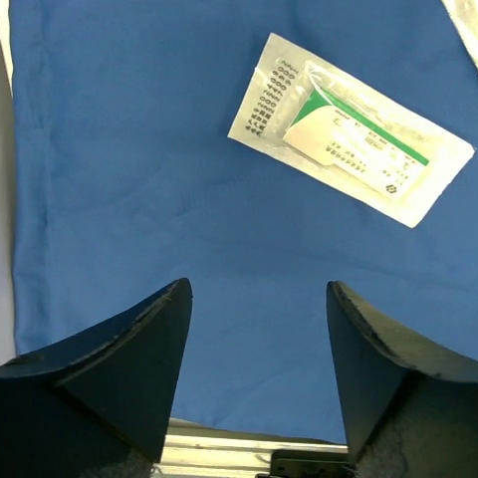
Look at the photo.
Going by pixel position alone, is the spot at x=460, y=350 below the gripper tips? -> yes
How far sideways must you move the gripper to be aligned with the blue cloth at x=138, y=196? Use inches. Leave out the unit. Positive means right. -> -3.2
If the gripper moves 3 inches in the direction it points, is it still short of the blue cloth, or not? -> yes
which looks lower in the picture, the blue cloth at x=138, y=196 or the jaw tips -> the jaw tips
